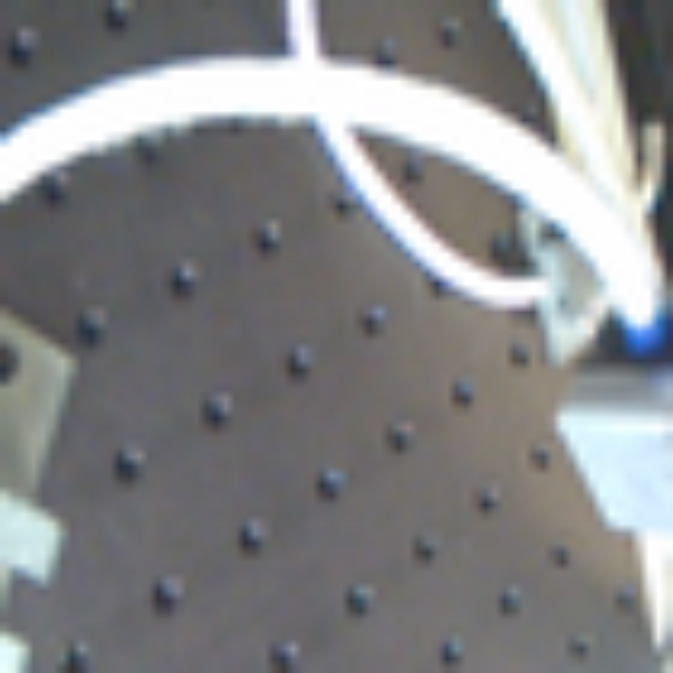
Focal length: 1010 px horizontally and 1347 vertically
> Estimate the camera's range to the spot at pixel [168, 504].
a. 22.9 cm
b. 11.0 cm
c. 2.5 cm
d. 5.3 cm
a.
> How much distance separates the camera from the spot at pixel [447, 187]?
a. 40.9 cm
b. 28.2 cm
b.
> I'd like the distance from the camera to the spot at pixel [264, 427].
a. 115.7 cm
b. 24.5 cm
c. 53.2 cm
b.
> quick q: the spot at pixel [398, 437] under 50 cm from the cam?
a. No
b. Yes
b.
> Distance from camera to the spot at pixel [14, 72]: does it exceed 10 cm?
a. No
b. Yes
b.
